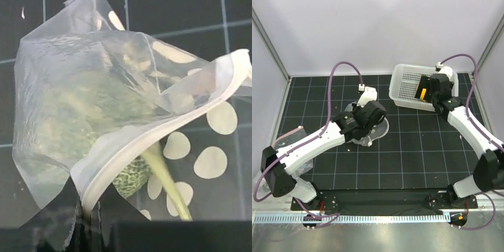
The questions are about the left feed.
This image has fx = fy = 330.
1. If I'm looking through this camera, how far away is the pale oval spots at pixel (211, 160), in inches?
13.8 in
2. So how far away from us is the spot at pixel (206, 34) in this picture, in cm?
36.3 cm
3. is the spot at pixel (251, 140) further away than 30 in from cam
no
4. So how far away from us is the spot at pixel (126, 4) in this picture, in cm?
38.6 cm
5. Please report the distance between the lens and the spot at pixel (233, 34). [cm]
35.7 cm
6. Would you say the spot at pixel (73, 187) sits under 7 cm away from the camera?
no
